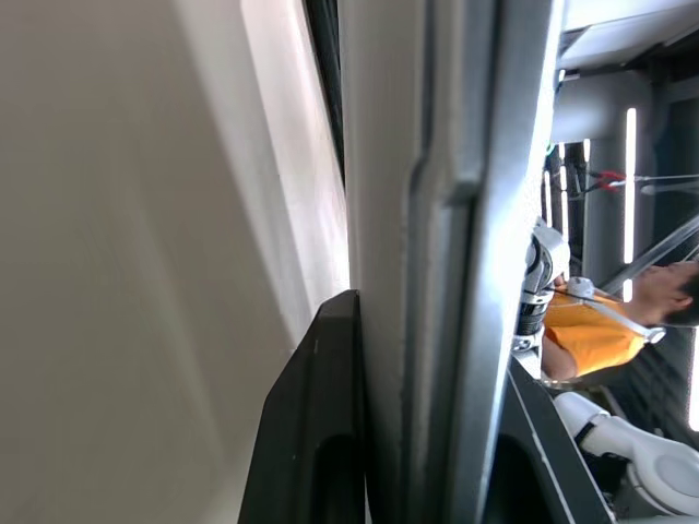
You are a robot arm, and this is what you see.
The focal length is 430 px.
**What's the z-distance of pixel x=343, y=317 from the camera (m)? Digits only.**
0.076

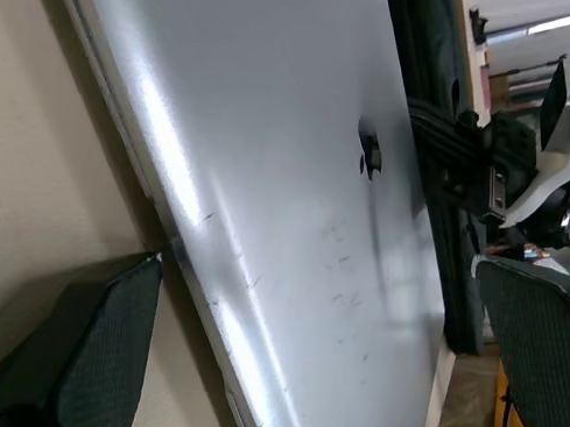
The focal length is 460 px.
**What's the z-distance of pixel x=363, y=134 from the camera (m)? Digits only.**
0.198

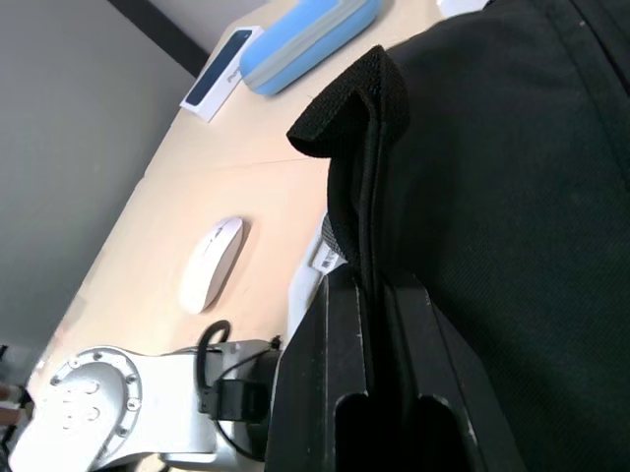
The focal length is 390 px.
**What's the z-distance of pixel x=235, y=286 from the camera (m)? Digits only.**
0.353

